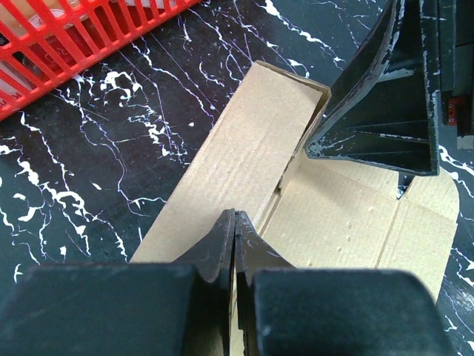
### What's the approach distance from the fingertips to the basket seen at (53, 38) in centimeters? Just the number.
17.5

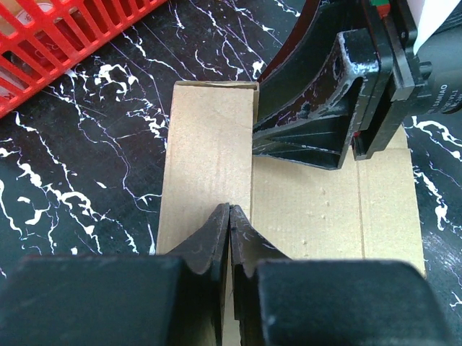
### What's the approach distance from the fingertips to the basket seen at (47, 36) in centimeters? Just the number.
15.4

